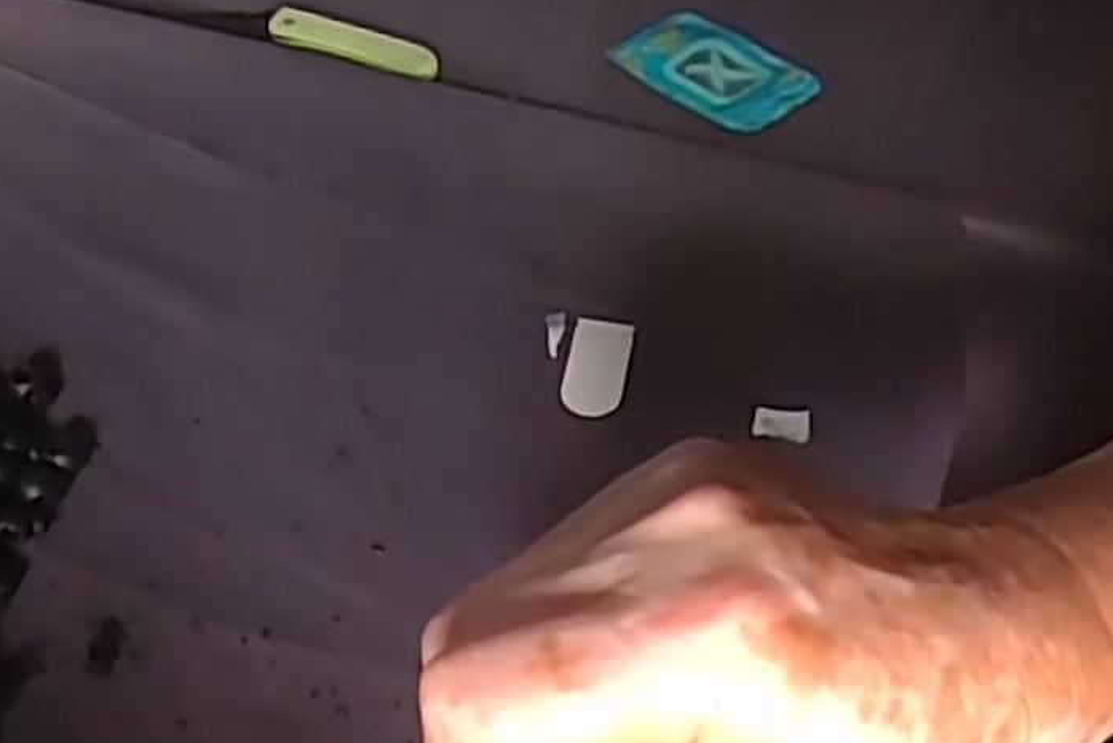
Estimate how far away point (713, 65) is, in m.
0.613
